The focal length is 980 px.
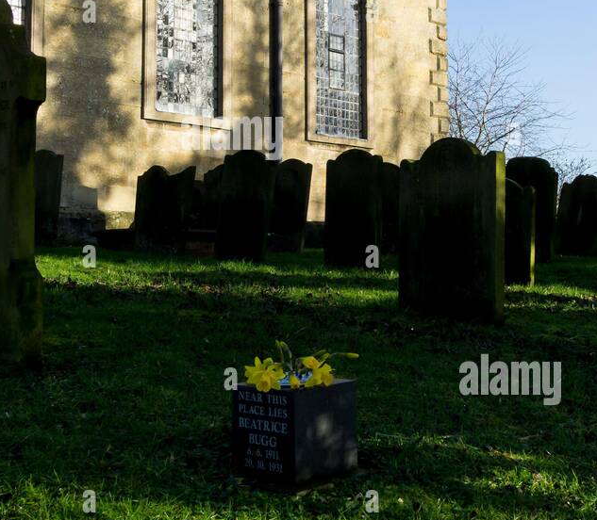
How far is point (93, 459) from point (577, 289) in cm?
764

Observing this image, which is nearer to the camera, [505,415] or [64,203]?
[505,415]

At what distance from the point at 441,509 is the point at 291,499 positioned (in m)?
0.65

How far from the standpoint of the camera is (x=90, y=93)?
17.4 meters

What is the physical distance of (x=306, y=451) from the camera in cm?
460

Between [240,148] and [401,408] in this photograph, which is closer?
[401,408]

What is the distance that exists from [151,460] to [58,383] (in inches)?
56.9

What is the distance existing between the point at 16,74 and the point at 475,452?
366cm

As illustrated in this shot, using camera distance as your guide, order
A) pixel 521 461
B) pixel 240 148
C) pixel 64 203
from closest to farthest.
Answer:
pixel 521 461
pixel 64 203
pixel 240 148

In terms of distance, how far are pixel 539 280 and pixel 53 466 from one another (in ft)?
27.5

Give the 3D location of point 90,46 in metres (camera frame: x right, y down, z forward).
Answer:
(-3.78, -3.87, 17.40)

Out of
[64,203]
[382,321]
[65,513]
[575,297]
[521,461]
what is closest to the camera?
[65,513]

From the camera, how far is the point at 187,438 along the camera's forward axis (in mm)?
5129

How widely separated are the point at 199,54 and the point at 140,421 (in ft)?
50.3

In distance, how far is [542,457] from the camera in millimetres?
5301

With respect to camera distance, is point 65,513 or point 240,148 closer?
point 65,513

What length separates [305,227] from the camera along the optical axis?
14.9m

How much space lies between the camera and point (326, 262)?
40.6ft

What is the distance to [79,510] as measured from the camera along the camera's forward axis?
4142 mm

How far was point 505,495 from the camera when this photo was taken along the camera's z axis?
184 inches

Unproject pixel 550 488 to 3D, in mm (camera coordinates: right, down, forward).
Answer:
(1176, 1066, 4813)

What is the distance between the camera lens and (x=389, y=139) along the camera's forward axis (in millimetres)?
23607

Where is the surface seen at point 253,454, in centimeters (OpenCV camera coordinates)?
(-22, 91, 470)
